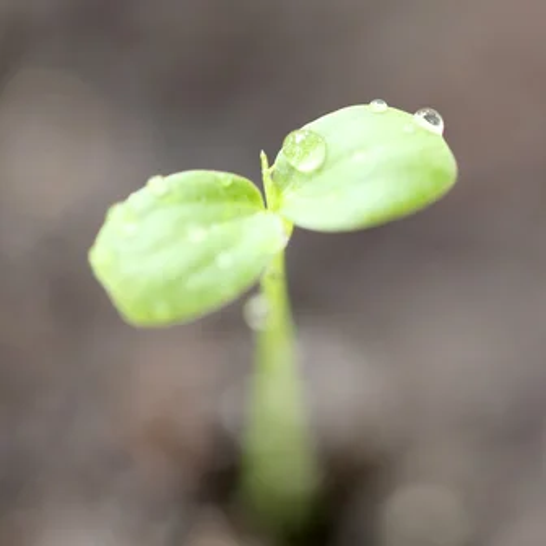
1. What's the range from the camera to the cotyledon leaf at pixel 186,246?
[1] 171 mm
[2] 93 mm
2
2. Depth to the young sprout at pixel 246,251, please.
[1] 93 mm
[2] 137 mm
1
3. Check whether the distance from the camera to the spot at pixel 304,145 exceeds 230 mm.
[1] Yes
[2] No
2
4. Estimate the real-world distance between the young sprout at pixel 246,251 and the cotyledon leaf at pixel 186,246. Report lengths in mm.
4 mm
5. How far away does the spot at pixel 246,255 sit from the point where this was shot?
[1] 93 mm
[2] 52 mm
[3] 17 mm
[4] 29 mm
1
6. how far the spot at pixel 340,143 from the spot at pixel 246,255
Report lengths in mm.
10 mm
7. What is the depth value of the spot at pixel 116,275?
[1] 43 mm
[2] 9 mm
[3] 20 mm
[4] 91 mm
4
